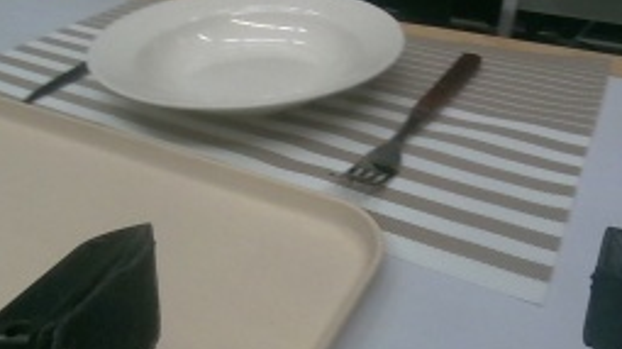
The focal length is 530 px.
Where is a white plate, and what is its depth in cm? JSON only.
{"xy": [228, 50], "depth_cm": 41.6}
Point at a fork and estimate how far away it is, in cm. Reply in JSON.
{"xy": [379, 164], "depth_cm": 29.8}
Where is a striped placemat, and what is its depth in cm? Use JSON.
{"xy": [471, 208], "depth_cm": 27.0}
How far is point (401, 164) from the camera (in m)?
0.301
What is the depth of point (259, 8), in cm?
43.0
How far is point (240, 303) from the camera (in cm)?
22.2
